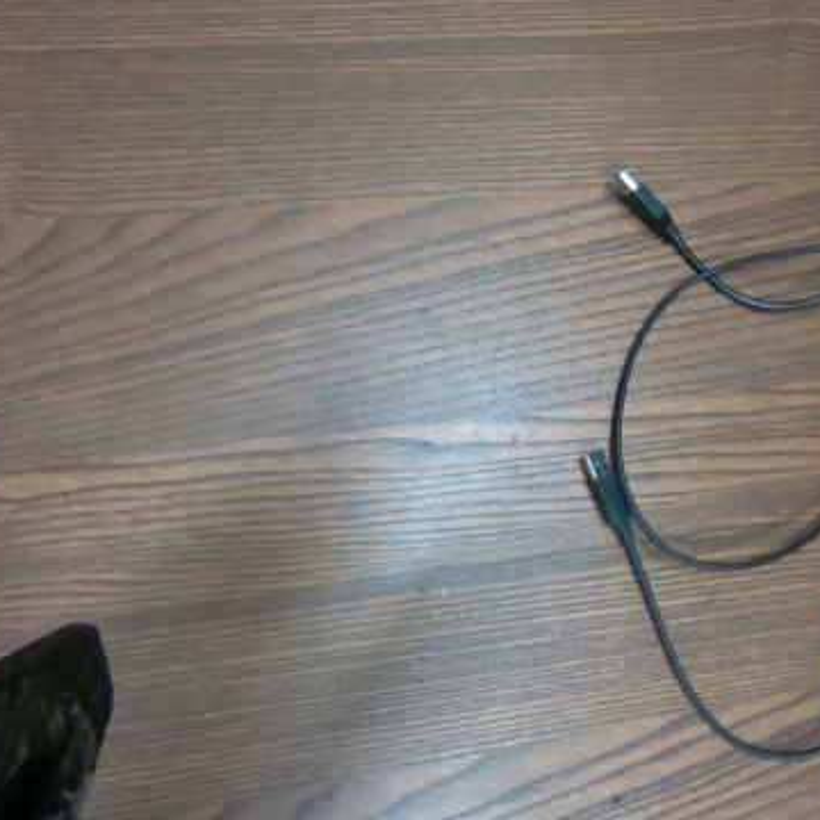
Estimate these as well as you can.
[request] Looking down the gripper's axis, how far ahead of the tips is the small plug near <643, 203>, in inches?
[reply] 13.5 inches.
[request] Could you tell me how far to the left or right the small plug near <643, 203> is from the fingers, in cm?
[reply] Right: 8.9 centimetres.
